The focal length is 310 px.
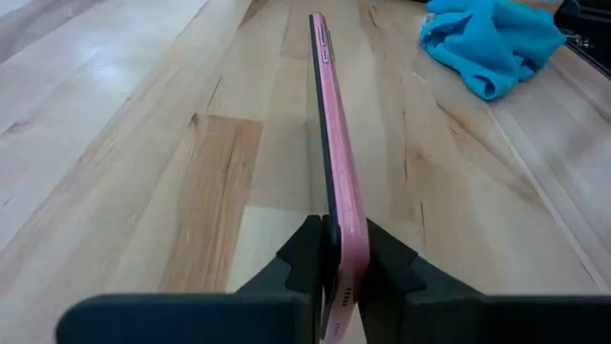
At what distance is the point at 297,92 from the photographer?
0.813 ft

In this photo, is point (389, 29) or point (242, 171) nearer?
point (242, 171)

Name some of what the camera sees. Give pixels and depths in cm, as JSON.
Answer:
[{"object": "pink phone", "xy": [331, 172], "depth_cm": 9.2}]

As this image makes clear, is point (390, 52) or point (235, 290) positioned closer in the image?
point (235, 290)

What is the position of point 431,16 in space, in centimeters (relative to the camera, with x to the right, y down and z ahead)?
(17.9, -22.9, 44.5)

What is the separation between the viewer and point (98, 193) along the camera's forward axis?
15.5 cm

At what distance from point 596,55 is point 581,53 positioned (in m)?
0.02

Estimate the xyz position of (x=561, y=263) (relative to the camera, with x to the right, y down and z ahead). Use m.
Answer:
(0.138, 0.048, 0.167)

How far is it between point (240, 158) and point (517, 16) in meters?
0.30

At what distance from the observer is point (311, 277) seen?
6.4cm

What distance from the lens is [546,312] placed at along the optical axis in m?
0.04

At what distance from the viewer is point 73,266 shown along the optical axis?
0.420ft

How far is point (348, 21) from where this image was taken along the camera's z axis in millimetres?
379

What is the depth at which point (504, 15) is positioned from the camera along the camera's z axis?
0.968 ft

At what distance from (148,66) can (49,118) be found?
0.08 metres

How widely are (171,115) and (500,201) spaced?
0.724 ft

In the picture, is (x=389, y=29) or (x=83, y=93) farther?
(x=389, y=29)

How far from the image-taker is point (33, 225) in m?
0.14
